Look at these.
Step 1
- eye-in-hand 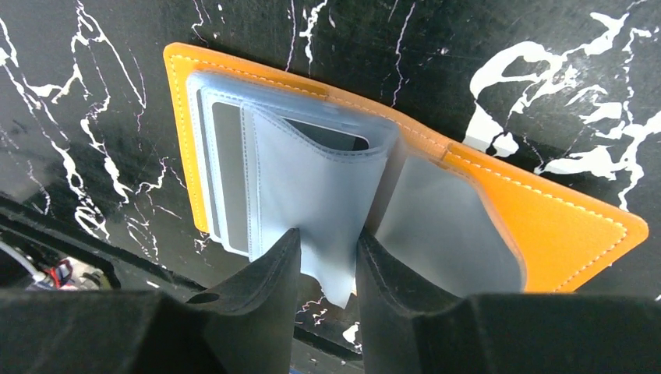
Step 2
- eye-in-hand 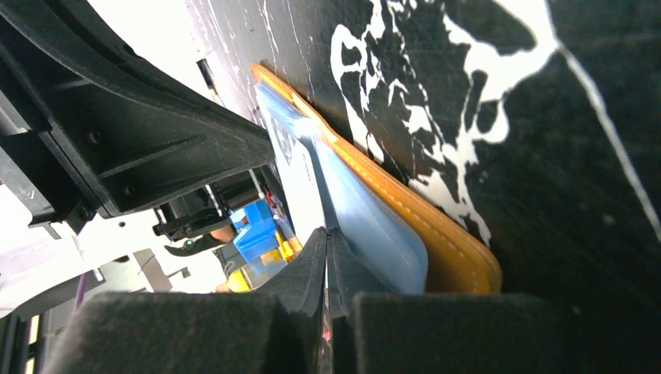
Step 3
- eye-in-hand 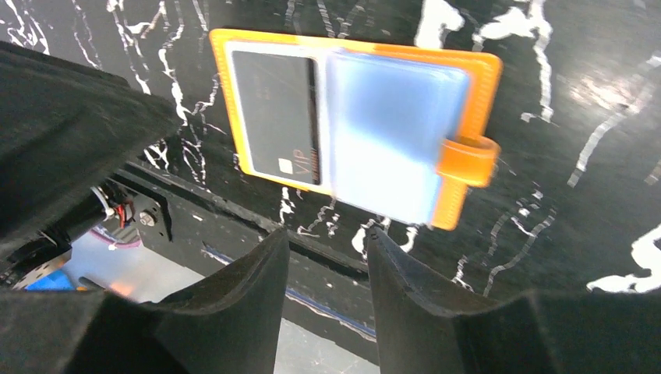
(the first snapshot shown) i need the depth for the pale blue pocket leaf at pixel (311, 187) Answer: 0.117 m or so.
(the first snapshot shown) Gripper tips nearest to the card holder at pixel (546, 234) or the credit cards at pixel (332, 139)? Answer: The credit cards is nearer.
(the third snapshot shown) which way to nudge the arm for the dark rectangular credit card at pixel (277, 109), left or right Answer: Pretty sure it's left.
